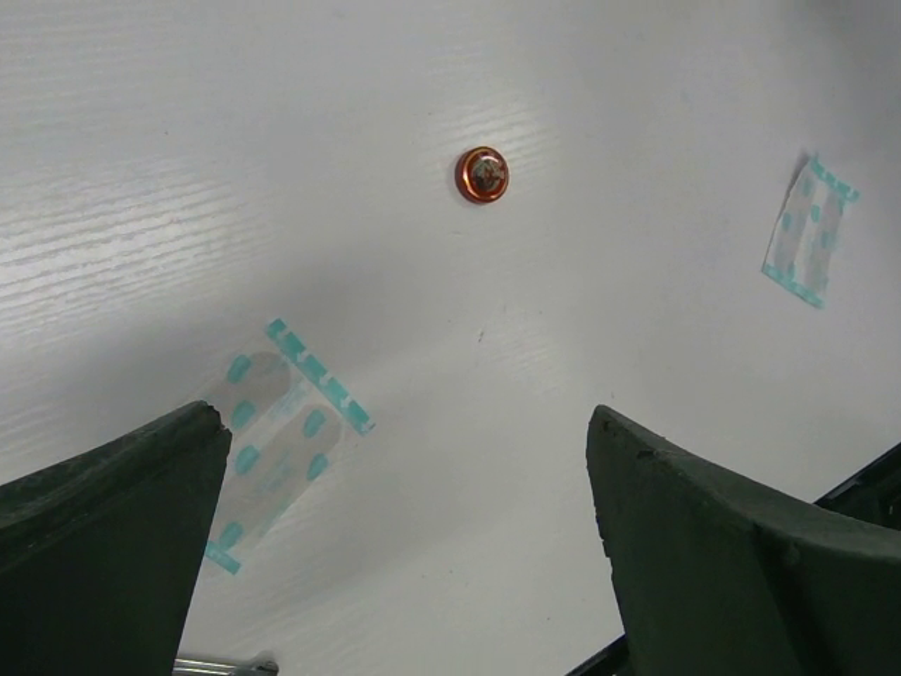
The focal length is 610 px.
[INFO] required lateral move for the small copper disc: right
[INFO] the teal-printed plaster packet seen at (805, 235) offset from fingertips along pointing direction: 22.9cm
